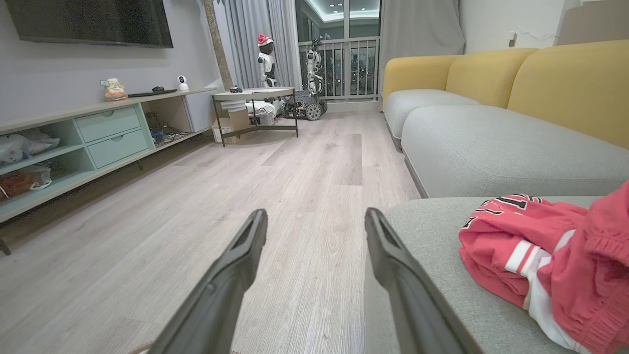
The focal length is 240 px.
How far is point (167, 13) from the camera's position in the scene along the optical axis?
2.268 m

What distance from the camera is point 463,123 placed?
3.549 ft

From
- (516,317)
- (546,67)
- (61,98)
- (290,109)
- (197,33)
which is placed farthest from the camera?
(290,109)

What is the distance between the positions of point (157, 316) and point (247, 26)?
366.6 cm

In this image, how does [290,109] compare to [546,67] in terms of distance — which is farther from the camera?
[290,109]

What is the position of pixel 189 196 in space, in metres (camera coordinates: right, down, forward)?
(-0.710, 0.106, 1.407)

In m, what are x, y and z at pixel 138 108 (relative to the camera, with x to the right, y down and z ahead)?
(-1.160, -0.455, 1.607)

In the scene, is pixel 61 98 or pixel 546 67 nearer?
pixel 546 67

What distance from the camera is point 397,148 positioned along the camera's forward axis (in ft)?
6.428

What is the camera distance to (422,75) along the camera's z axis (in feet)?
8.458

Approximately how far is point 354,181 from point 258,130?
151.4 centimetres

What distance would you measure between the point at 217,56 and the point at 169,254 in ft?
8.265

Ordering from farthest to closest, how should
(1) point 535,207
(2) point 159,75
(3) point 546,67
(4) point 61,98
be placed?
1. (2) point 159,75
2. (4) point 61,98
3. (3) point 546,67
4. (1) point 535,207

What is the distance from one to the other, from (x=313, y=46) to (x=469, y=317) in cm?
350.0

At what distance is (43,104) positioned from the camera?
1.370 metres

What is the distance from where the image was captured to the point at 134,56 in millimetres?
1957

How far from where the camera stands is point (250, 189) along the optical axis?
1441 mm

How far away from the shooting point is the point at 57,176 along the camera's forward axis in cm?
132.8

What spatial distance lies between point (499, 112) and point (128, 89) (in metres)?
2.530

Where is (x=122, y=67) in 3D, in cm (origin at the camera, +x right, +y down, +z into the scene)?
(-147.9, -85.0, 185.8)

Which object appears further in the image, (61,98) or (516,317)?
(61,98)

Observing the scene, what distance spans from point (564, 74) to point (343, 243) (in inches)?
48.11

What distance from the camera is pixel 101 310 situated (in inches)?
28.55
